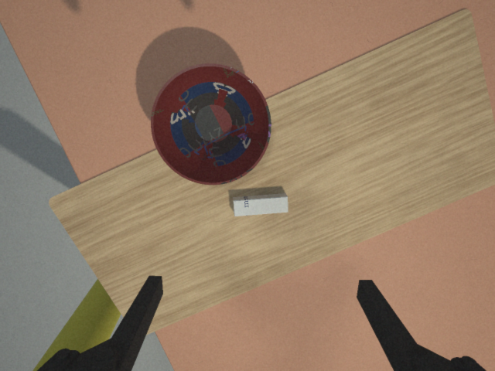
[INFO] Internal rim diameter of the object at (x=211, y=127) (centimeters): 11.6
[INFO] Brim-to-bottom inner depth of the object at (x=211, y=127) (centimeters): 5.1
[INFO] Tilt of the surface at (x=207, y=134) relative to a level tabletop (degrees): 0
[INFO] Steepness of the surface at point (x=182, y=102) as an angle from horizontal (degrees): 53
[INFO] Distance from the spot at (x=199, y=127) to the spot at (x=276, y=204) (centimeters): 13.1
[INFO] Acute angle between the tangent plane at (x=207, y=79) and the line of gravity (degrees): 35
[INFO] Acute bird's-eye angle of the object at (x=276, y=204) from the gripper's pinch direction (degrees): 4
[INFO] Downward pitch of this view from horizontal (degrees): 75
